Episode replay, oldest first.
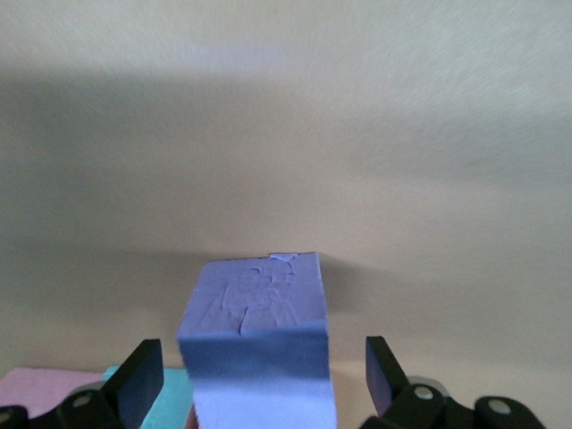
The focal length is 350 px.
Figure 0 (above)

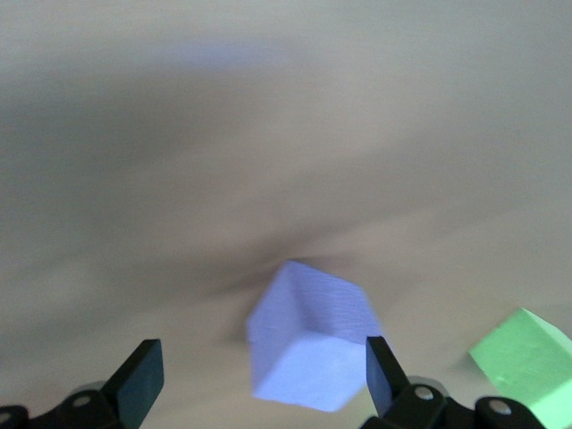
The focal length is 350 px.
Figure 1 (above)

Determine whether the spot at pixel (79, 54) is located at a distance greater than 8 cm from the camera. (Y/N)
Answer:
Y
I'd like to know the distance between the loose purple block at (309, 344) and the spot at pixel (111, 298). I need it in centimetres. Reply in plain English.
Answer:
The vector from the loose purple block at (309, 344) to the spot at pixel (111, 298) has a length of 12.9 cm.
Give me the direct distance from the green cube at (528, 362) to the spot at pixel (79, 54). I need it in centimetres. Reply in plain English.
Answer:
A string stretched from the green cube at (528, 362) to the spot at pixel (79, 54) would measure 35.1 cm.
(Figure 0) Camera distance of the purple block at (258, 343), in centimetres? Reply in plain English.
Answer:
The camera sees the purple block at (258, 343) at a depth of 13.9 cm.
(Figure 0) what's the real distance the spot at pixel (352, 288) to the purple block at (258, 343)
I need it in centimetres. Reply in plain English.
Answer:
Between the spot at pixel (352, 288) and the purple block at (258, 343), the distance is 7.8 cm.
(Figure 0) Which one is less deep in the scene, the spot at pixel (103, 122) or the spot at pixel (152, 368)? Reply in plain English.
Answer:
Between the spot at pixel (152, 368) and the spot at pixel (103, 122), the nearer to the camera turns out to be the spot at pixel (152, 368).
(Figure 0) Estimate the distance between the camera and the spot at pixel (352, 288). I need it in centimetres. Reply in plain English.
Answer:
In camera coordinates, the spot at pixel (352, 288) has a depth of 19.9 cm.
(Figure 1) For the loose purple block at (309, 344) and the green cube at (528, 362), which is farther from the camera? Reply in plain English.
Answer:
When the loose purple block at (309, 344) and the green cube at (528, 362) are compared by camera distance, the farther is the green cube.
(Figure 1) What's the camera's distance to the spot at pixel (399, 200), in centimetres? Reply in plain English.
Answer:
The spot at pixel (399, 200) is at a depth of 21.2 cm.
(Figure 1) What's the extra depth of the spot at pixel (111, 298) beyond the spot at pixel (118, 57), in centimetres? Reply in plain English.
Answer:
From the viewpoint, the spot at pixel (111, 298) is farther than the spot at pixel (118, 57) by approximately 6.7 cm.
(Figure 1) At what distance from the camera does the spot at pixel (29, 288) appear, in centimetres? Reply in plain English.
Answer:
Looking through the camera, the spot at pixel (29, 288) is about 20.5 cm away.
